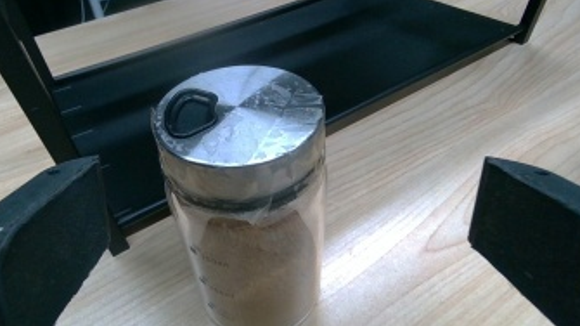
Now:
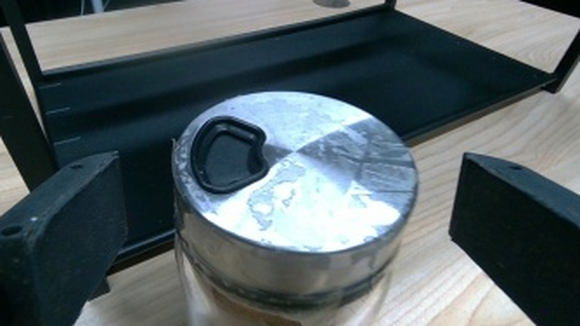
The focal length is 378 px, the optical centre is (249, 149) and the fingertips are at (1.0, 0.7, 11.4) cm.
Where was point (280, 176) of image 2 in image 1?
[225, 123]
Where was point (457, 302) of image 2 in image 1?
[418, 230]
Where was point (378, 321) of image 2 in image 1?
[350, 250]
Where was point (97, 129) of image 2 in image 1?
[107, 121]
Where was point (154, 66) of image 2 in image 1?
[152, 61]
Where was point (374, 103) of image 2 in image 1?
[349, 72]
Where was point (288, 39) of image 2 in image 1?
[272, 21]
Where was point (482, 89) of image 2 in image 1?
[450, 47]
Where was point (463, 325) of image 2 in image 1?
[421, 246]
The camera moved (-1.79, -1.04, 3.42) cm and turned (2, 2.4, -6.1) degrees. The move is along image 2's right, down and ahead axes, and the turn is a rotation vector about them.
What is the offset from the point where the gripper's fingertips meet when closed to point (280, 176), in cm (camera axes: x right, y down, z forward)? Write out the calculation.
Match in image 1: (225, 123)
Lens distortion: small
Corrected for the turn = (225, 123) rotated by (-2, -2.4, 6.1) degrees = (211, 133)
Disparity in x = 211 - 280 = -69 px
Pixels from centre = 211 - 249 = -38 px
Depth = (focal length * move right - pixels from centre * move ahead) / disparity = (378 * (-1.79) - (-38) * 3.42) / (-69) = (-676.62 - (-129.96)) / (-69) = -546.66 / (-69) = 7.9 cm
Right of the camera = (x - centre x) * depth / focal length = (280 - 249) * 7.9 / 378 = 0.6 cm
Down from the camera = (y - centre y) * depth / focal length = (176 - 149) * 7.9 / 378 = 0.6 cm
From the fingertips = (right, down, depth) - fingertips = (0.6, 0.6, 7.9) - (1.0, 0.7, 11.4) = (-0.4, -0.1, -3.5) cm
Is that point where the fingertips would close? maybe
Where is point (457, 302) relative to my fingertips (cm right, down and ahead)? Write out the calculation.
Match in image 1: (418, 230)
Lens distortion: small
Corrected for the turn = (418, 230) rotated by (-2, -2.4, 6.1) degrees = (391, 259)
Disparity in x = 391 - 457 = -66 px
Pixels from centre = 391 - 249 = 142 px
Depth = (focal length * move right - pixels from centre * move ahead) / disparity = (378 * (-1.79) - 142 * 3.42) / (-66) = (-676.62 - 485.64) / (-66) = -1162.26 / (-66) = 17.6 cm
Right of the camera = (x - centre x) * depth / focal length = (457 - 249) * 17.6 / 378 = 9.7 cm
Down from the camera = (y - centre y) * depth / focal length = (302 - 149) * 17.6 / 378 = 7.1 cm
From the fingertips = (right, down, depth) - fingertips = (9.7, 7.1, 17.6) - (1.0, 0.7, 11.4) = (8.7, 6.4, 6.2) cm
Is that point where the fingertips would close? no
